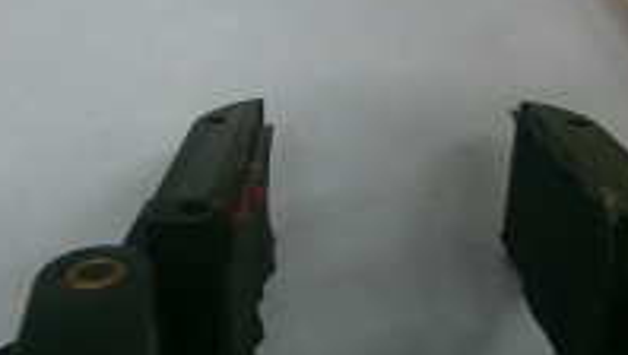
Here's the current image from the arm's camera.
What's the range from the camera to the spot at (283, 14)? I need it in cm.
13.5cm.
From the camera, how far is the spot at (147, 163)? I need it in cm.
12.1cm.
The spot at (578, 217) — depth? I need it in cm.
7.3cm.
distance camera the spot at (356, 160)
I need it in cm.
12.0cm.
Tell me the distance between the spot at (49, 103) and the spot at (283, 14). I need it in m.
0.048m.
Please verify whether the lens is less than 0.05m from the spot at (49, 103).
No.
